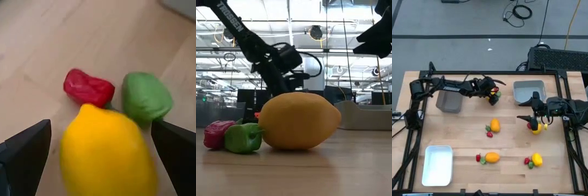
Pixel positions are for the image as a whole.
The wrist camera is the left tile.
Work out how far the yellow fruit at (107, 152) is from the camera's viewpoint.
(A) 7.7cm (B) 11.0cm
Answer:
A
